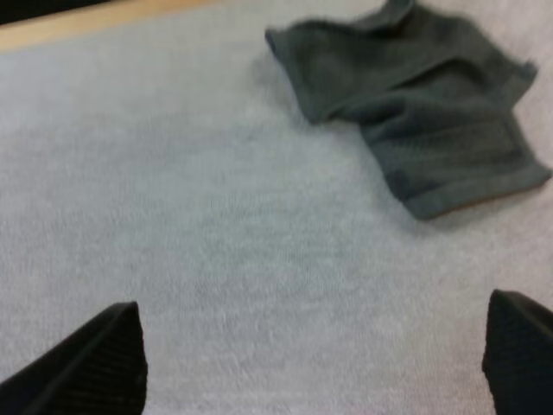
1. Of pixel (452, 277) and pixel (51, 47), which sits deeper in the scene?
pixel (51, 47)
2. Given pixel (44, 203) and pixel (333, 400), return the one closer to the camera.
pixel (333, 400)
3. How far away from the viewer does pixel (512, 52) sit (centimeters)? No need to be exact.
47
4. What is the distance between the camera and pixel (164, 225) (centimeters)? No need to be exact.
49
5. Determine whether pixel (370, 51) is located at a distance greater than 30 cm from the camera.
Yes.
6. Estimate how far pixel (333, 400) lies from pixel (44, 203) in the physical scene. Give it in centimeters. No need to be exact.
35
